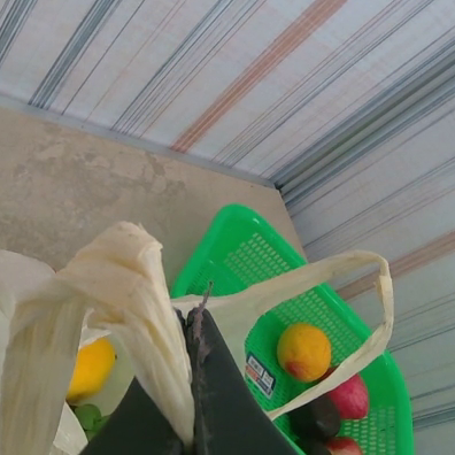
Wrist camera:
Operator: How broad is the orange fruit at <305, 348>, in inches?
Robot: about 3 in
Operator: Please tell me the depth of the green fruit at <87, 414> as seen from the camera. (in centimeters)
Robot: about 36 cm
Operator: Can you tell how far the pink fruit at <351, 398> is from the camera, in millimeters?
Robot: about 589 mm
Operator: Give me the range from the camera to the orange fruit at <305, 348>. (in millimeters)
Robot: about 589 mm
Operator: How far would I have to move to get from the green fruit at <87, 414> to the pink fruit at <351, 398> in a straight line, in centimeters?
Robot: about 39 cm
